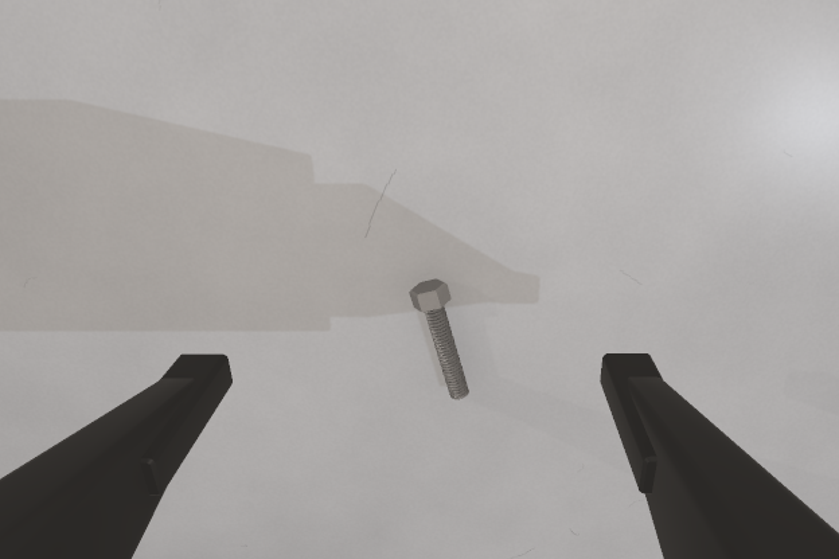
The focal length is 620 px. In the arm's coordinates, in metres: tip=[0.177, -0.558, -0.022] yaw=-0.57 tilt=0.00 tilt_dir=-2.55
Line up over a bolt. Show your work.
Bolt: pixel (441, 332)
Going straight down, the gripper lands at: (426, 303)
Error right in the picture ≈ 0.004 m
Error up in the picture ≈ -0.005 m
Picture right, in the arm's axes = (cos(yaw), sin(yaw)) = (cos(-0.57), sin(-0.57)) = (0.842, -0.540)
Picture up, in the arm's axes = (-sin(yaw), cos(yaw)) = (0.540, 0.842)
Move = error right · picture right + error up · picture up = 0.004 · (0.842, -0.540) + (-0.005) · (0.540, 0.842) = (0.001, -0.006) m
Target = tip + move = (0.177, -0.558) + (0.001, -0.006) = (0.178, -0.564) m
Distance to move = √(0.001² + (-0.006)²) = 0.006 m
Lined up already (within 0.02 m)? 0.006 < 0.02, so yes
